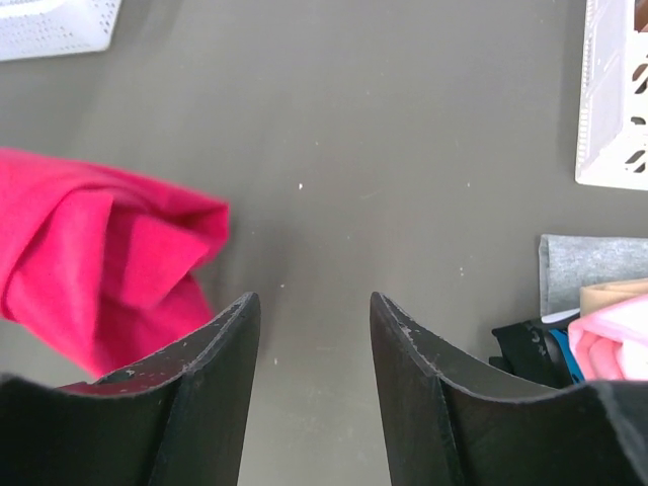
Can you tell how much farther the camera is from pixel [621, 78] than from pixel [195, 393]?
Answer: Around 22.8 centimetres.
Does pixel [458, 294] sit beyond the 82 centimetres mark from the camera?
Answer: No.
How long would a straight line from pixel [458, 142] to pixel [195, 393] be?
Answer: Around 38.5 centimetres.
Estimate the distance from the camera to pixel [370, 108].
Answer: Around 42.9 centimetres.
pixel [230, 52] vs pixel [352, 184], which is further away
Answer: Pixel [230, 52].
If I'm looking through this camera, how far away is pixel [458, 142]?
Answer: Around 39.7 centimetres.
How distant is pixel [352, 184] from pixel [230, 52]?
Answer: Around 24.8 centimetres.
